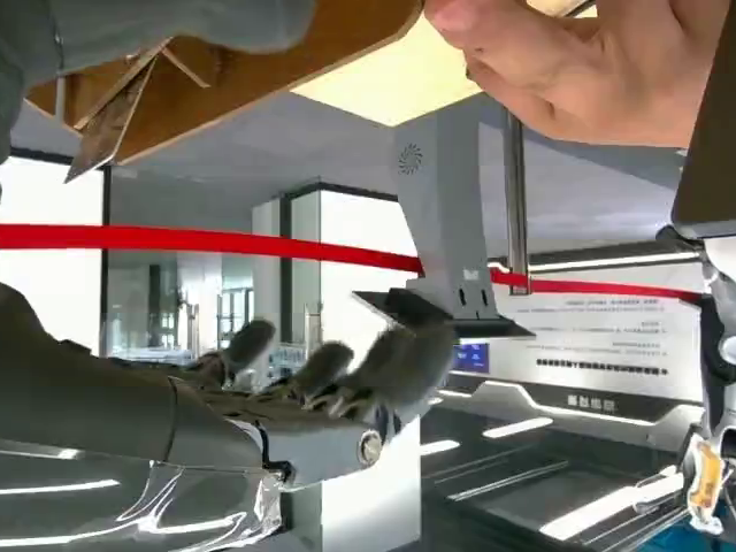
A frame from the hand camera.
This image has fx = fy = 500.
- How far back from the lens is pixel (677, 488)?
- The depth is 5.19 meters.
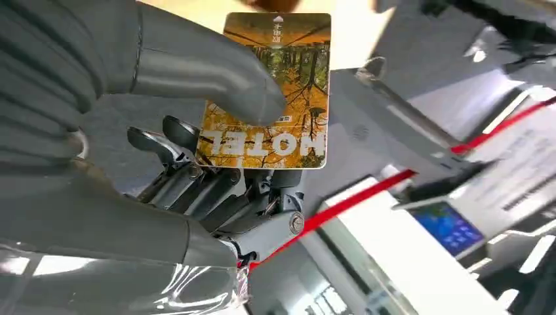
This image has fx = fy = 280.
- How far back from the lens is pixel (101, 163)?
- The depth is 1.43 meters.
